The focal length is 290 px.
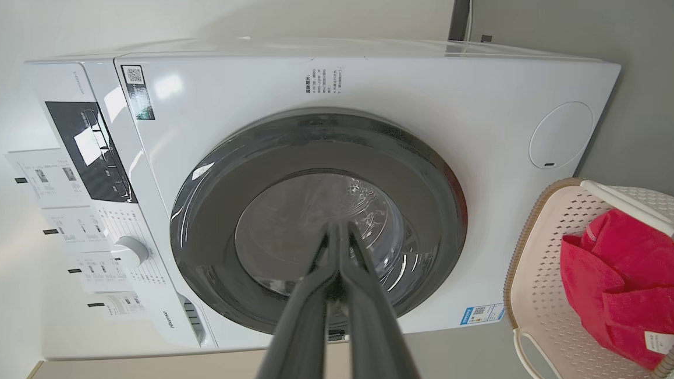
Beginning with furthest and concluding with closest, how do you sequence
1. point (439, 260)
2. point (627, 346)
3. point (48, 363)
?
point (48, 363) > point (439, 260) > point (627, 346)

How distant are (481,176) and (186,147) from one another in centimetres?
45.1

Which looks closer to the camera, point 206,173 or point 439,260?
point 206,173

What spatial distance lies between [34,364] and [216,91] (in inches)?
58.25

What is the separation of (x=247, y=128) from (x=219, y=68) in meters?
0.08

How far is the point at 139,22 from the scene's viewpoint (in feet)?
2.01

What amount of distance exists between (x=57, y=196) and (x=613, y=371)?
119.8cm

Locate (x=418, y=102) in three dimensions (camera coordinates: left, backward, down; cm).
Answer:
(-11.1, -38.6, -11.9)

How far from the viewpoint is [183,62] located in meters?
0.34

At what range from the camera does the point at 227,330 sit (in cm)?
63.5

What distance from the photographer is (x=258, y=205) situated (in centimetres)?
44.8

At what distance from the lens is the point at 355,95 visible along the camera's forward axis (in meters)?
0.37

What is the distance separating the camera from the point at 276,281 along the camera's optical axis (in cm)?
55.5

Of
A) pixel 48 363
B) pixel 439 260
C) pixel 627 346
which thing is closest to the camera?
pixel 627 346

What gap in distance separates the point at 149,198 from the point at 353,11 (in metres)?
0.58

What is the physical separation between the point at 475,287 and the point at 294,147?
513 mm

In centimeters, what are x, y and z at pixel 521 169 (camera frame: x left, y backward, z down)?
(-30.0, -46.2, -3.2)

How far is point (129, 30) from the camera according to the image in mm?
618

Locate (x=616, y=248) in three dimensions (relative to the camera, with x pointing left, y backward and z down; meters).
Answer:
(-0.379, -0.376, 0.081)

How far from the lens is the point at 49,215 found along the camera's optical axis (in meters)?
0.73

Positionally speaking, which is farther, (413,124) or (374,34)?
(374,34)

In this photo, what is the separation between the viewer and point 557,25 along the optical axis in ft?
1.62

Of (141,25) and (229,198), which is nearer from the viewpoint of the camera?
(229,198)
